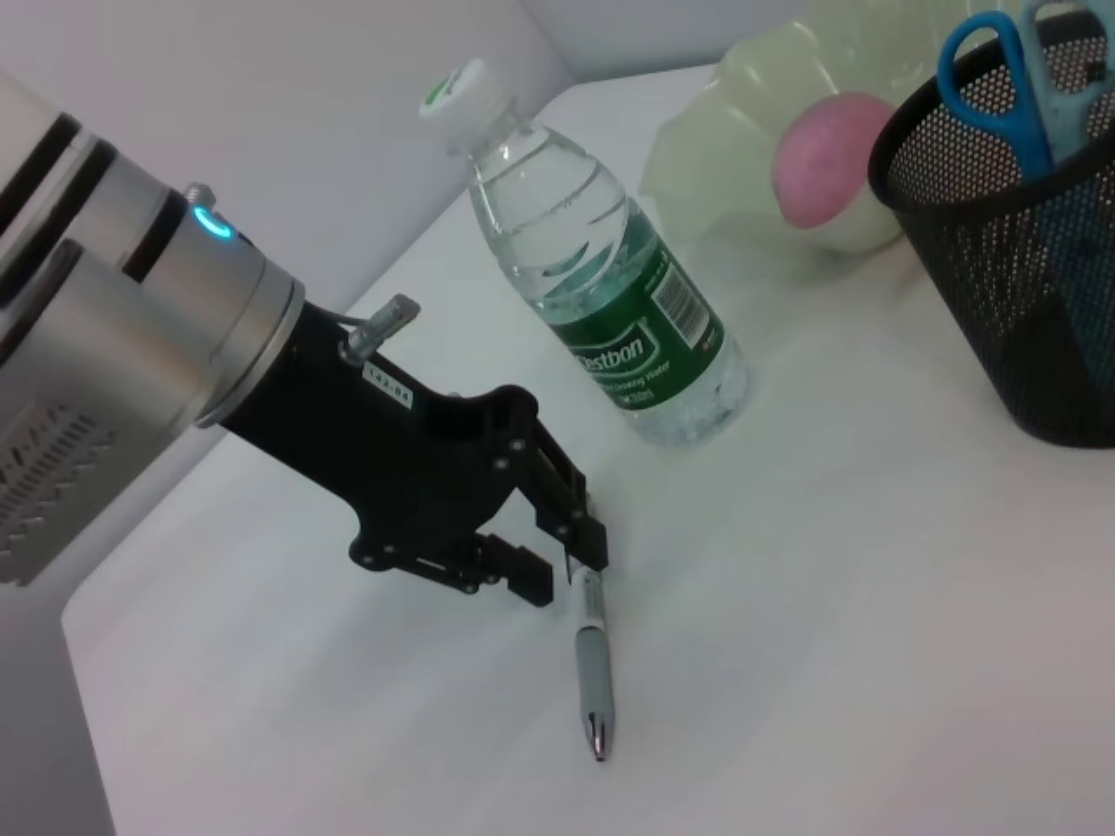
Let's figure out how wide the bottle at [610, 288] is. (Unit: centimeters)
Around 5.8 cm across.

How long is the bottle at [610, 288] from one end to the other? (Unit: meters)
Best guess, 0.181 m.

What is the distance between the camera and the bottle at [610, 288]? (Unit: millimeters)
About 408 mm from the camera.

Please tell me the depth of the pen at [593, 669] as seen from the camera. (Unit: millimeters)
Somewhere near 389 mm.

